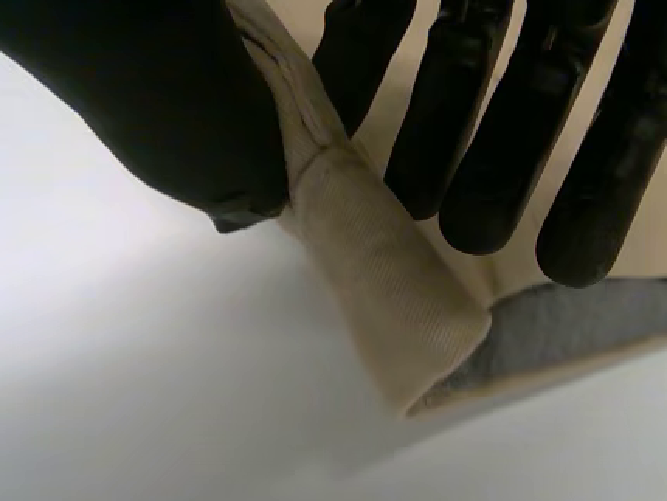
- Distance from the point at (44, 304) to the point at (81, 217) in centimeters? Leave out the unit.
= 2.9
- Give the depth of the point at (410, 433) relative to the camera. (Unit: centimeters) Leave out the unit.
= 18.7
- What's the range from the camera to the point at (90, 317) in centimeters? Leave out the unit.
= 18.6
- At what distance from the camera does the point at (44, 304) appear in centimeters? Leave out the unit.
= 18.5
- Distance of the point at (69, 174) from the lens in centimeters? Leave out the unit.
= 20.1
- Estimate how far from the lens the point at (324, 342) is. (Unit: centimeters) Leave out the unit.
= 19.5
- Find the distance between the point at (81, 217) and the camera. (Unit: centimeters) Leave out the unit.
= 19.7
